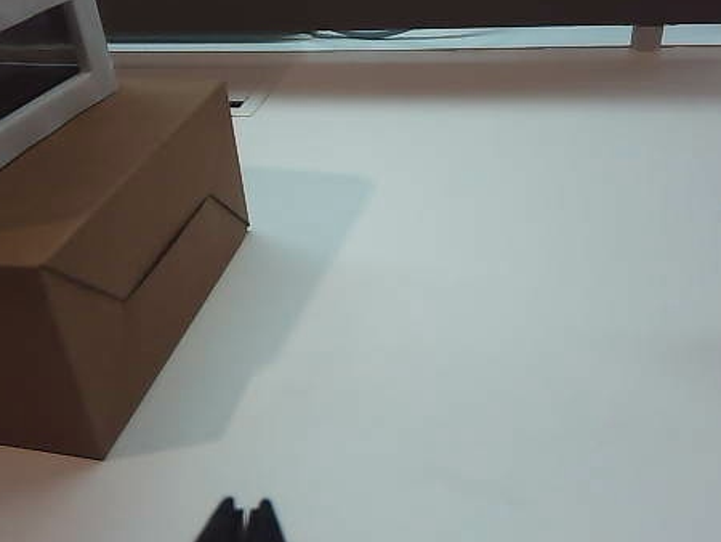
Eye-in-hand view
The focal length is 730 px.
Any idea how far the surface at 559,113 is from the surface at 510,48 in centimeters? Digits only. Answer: 14.7
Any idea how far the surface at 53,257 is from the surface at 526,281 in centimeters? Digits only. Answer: 22.9
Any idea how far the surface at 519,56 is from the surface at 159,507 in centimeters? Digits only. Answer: 51.0
